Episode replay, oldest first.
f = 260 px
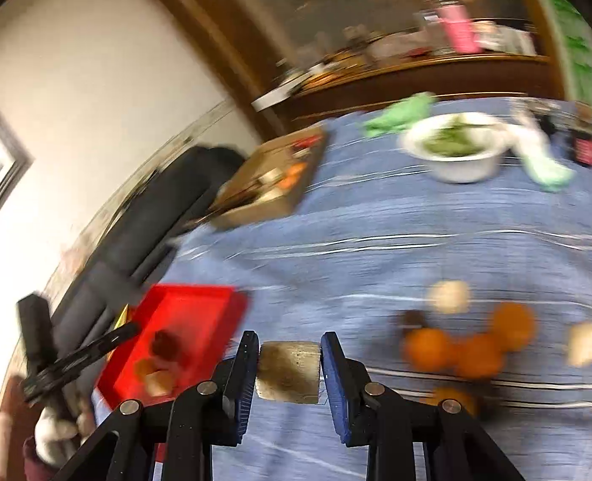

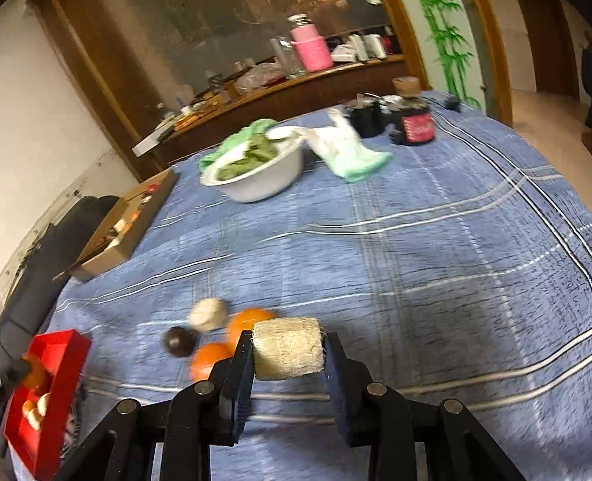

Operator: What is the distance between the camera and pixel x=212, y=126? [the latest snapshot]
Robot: Roughly 83.7 cm.
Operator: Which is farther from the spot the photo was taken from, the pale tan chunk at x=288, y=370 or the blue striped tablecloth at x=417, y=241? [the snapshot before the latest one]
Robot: The blue striped tablecloth is further.
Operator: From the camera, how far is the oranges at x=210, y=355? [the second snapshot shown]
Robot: Close to 15.3 cm.
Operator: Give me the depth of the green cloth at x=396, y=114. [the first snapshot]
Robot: Approximately 45.8 cm.
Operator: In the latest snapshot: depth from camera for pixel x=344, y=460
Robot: It's roughly 9.6 cm from the lens.
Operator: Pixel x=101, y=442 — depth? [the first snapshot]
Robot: Looks like 3.8 cm.
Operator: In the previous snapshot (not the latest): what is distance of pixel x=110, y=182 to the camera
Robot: The depth is 117.0 cm.
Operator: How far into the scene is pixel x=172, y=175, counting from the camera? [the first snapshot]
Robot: I'd estimate 123.8 cm.
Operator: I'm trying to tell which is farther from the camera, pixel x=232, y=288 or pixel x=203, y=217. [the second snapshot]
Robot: Pixel x=203, y=217 is more distant.
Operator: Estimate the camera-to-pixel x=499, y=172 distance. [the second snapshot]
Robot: Pixel x=499, y=172 sits about 19.3 cm away.
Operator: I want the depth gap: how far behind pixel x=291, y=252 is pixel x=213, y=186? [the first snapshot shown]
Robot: 95.6 cm.
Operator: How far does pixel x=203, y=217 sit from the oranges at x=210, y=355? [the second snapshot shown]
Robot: Looks like 25.9 cm.
